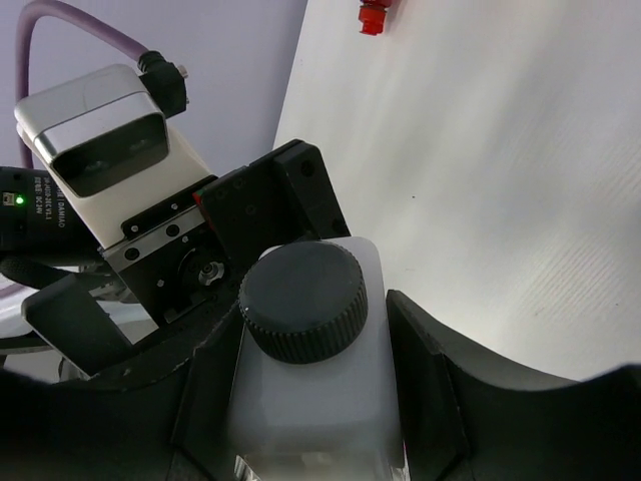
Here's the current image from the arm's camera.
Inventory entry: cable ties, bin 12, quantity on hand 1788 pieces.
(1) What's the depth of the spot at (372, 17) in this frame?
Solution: about 435 millimeters
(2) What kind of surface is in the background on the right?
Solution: A plain, whitish flat surface
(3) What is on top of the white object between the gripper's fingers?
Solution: A black ridged cap
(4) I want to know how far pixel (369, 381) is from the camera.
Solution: about 98 millimeters
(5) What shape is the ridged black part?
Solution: It is round, like a short cylinder.
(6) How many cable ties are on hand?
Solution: There are 1788 cable ties on hand.
